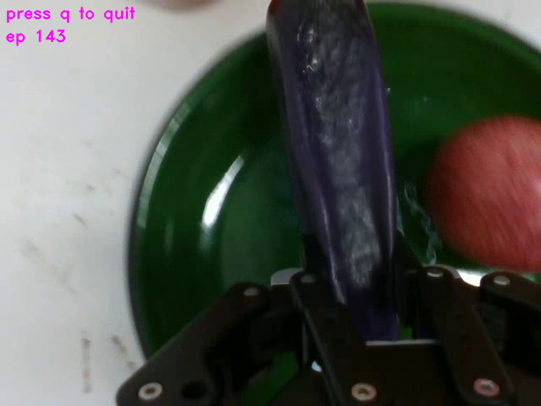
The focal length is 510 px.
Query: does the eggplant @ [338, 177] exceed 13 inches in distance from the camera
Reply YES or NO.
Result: NO.
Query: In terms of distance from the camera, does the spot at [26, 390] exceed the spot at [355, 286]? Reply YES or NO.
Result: YES.
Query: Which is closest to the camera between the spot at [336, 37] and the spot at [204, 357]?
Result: The spot at [204, 357].
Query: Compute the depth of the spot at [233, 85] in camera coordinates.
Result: ~9.2 inches.
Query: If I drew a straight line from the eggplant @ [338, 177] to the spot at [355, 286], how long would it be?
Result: ~1.5 inches.
